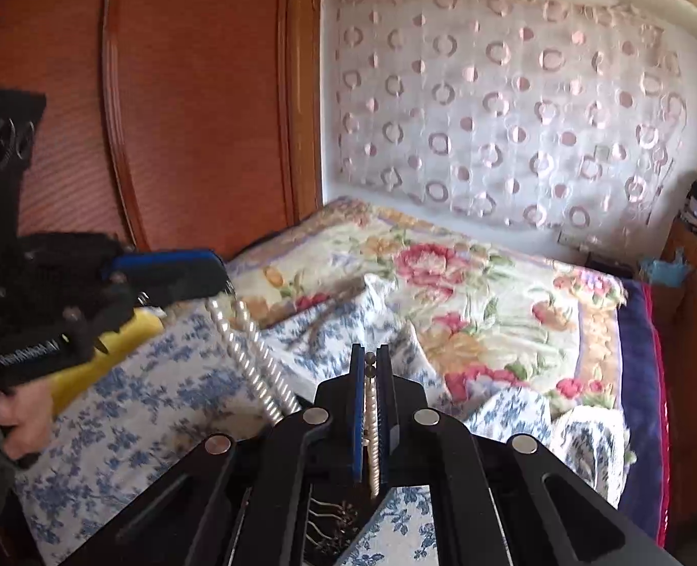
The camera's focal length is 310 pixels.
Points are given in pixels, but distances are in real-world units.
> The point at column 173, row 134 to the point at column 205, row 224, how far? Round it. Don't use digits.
thirty-four centimetres
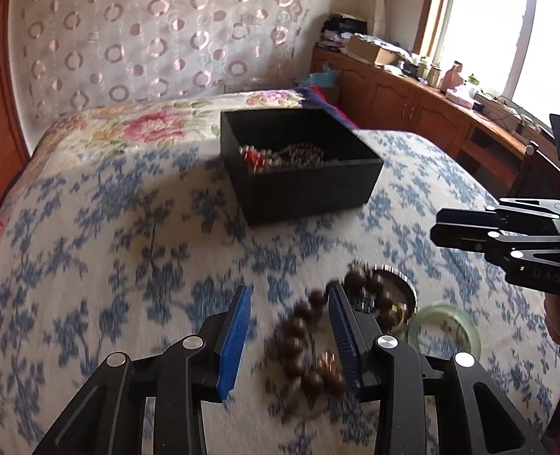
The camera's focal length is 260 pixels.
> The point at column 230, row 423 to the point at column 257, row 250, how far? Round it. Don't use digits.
thirteen centimetres
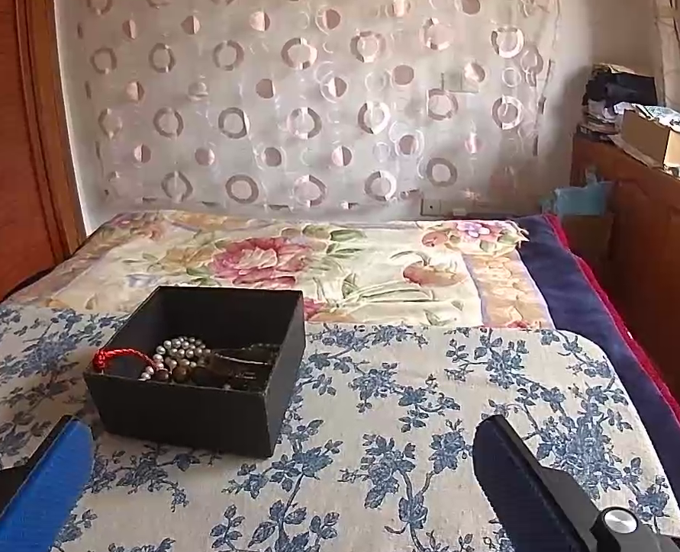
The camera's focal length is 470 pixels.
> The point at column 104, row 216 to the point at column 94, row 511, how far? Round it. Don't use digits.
two hundred thirty-five centimetres
